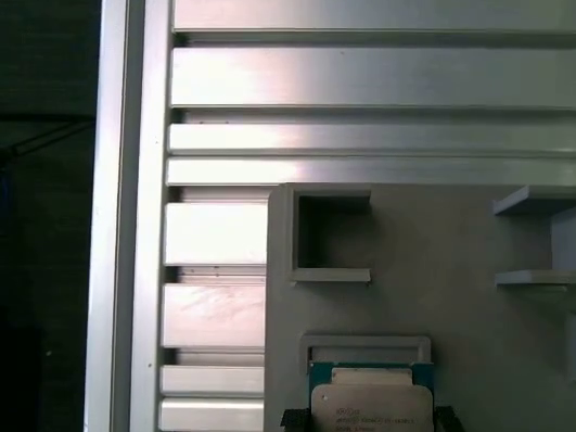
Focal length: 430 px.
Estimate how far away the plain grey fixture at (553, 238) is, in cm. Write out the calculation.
Actual size: about 3.7 cm
Endpoints: (553, 188), (553, 283)
Size in pixels = 283 - 188 = 95 px
Distance from the camera = focal length * actual size / size in pixels = 430 * 3.7 / 95 = 16.7 cm
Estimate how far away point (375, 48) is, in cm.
21.7
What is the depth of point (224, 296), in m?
0.211
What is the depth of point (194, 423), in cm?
20.6
